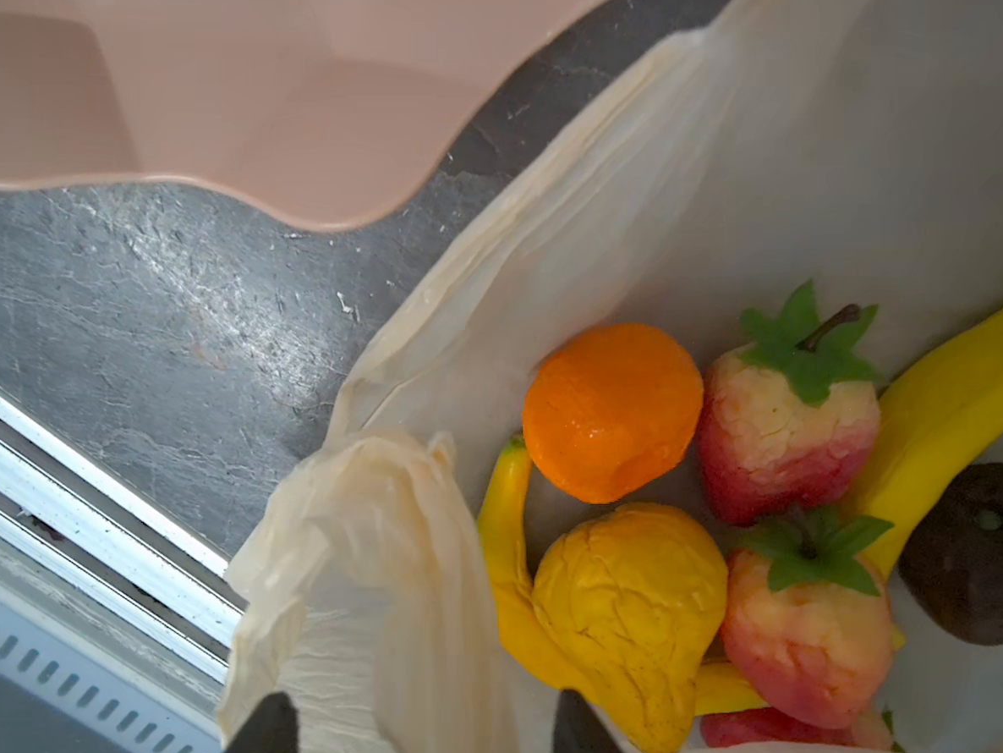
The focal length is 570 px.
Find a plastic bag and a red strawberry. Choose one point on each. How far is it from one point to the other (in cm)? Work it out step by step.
Plastic bag: pixel (954, 101), depth ≈ 18.0 cm
Red strawberry: pixel (790, 398), depth ≈ 18.6 cm
Gap across the image ≈ 10.0 cm
Depth gap = 18.6 - 18.0 = 0.6 cm
Total distance = sqrt(gap across the image^2 + depth gap^2) = sqrt(10.0^2 + 0.6^2) = 10.0 cm
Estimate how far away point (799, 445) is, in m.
0.19
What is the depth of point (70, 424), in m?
0.23
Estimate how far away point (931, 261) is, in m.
0.20
